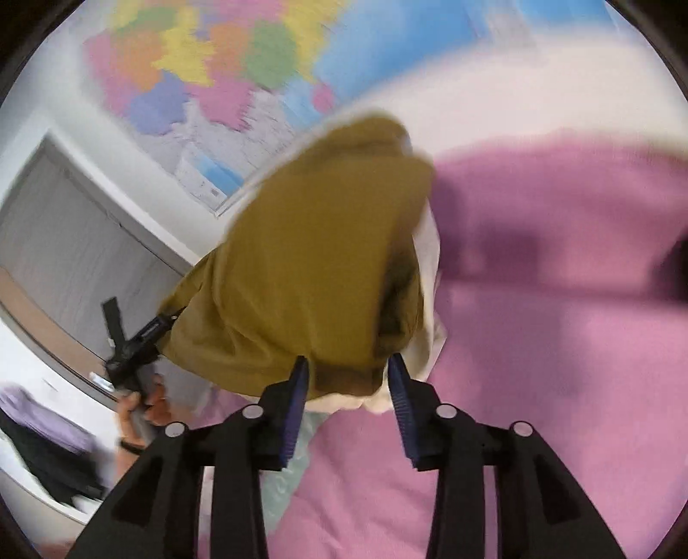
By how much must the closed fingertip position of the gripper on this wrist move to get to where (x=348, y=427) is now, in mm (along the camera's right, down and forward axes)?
(2, 71, 69)

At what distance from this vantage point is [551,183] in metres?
0.126

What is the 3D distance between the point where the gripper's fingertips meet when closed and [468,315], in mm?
78

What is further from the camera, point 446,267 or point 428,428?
point 446,267

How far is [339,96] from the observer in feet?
0.617

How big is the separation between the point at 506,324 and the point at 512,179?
102 millimetres

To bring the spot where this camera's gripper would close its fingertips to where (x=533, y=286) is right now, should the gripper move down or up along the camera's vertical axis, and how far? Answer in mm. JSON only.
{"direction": "up", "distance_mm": 42}

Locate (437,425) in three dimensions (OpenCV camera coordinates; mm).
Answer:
(29, 40, 72)

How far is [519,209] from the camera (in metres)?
0.153

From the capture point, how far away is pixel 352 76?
0.165m

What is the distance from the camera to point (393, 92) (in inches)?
6.37

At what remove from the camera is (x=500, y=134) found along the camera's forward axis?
0.458 ft

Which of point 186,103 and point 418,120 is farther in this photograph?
point 186,103

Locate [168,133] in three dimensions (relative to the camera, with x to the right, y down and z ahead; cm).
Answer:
(-33.8, -31.1, 35.6)

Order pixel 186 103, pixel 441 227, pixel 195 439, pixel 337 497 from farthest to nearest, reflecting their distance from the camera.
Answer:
pixel 186 103, pixel 441 227, pixel 337 497, pixel 195 439

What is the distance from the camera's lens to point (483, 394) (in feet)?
0.371

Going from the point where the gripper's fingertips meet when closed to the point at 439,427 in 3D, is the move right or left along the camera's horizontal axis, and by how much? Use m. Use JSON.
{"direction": "right", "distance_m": 0.028}

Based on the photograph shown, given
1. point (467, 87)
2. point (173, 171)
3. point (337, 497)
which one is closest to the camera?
point (467, 87)

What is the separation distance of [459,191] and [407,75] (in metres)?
0.101

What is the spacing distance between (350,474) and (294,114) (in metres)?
0.337

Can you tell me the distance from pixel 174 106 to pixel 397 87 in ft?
1.235

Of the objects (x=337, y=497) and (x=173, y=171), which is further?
(x=173, y=171)

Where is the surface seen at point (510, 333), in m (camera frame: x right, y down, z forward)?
(0.088, 0.020, 0.120)

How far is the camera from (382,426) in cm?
17.9

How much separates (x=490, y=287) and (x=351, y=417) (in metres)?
0.146

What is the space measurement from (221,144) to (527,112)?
390 millimetres

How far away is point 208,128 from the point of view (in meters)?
0.307
